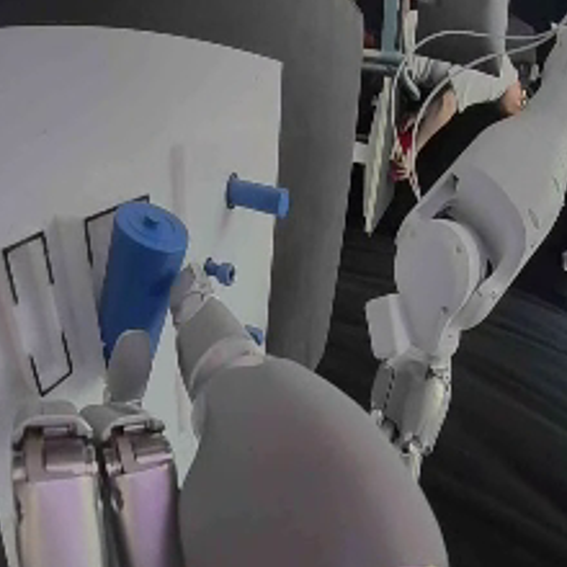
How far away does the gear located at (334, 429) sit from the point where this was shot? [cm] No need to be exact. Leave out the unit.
not visible
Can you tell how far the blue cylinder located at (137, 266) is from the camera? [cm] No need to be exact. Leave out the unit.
13
